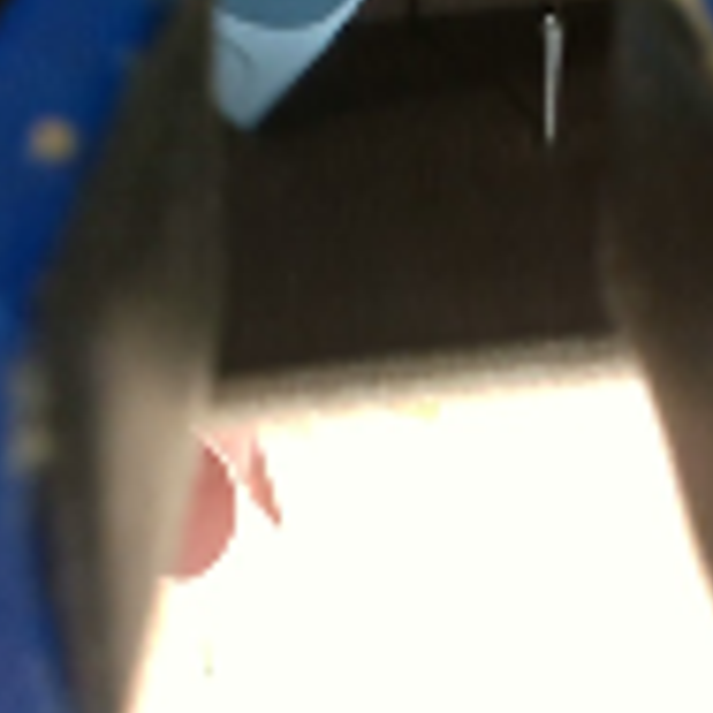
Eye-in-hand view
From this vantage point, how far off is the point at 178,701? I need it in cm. Roughly 78.4 cm from the viewpoint.
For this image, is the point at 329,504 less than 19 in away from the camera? nope
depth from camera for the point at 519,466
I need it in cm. Approximately 70.4 cm.
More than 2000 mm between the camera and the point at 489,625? nope
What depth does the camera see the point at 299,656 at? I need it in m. Its depth is about 0.767 m.
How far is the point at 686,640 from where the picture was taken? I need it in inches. It's about 29.6 in away.
